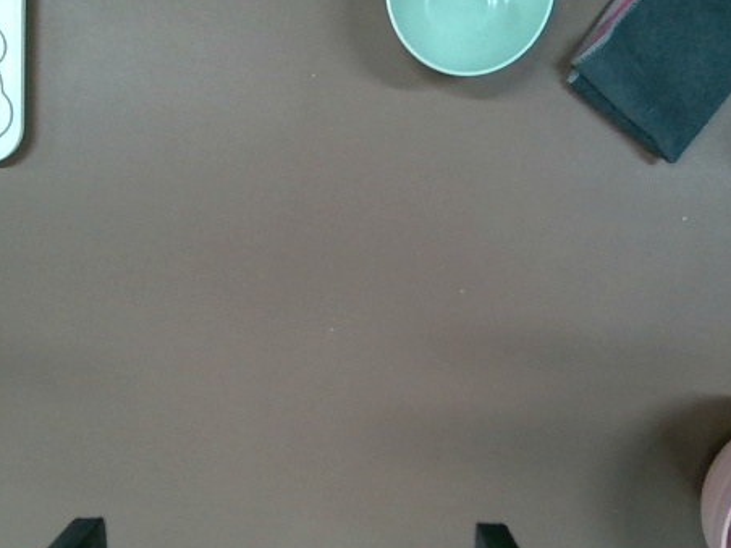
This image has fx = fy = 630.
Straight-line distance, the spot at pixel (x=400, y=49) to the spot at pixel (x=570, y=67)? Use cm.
around 13.8 cm
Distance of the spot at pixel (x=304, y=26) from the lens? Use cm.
around 50.6 cm
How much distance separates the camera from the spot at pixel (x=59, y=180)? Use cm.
around 51.8 cm
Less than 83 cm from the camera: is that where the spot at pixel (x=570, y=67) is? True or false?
true
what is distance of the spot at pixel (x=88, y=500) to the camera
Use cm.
around 56.8 cm
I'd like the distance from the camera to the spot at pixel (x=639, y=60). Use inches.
around 19.9 in
